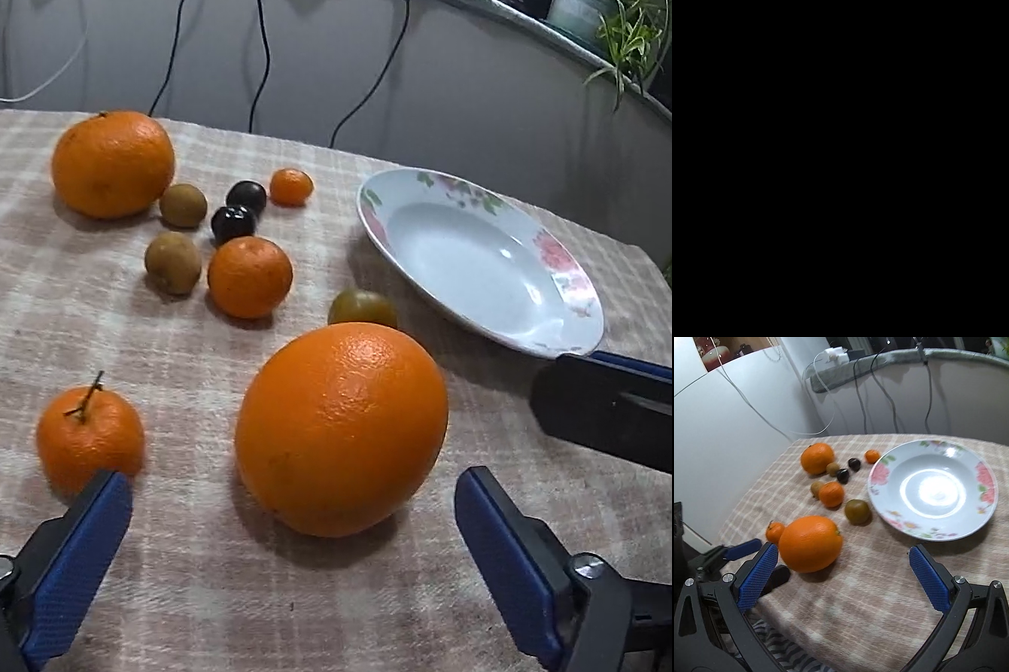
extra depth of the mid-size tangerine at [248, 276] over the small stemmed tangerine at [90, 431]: 8 centimeters
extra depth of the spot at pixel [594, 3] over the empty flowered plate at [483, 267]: 15 centimeters
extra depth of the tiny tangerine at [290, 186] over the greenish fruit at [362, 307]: 8 centimeters
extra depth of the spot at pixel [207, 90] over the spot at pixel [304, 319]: 26 centimeters
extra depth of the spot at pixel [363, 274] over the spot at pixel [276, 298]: 6 centimeters
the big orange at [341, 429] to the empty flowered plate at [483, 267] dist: 23 centimeters
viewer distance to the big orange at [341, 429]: 12 centimeters
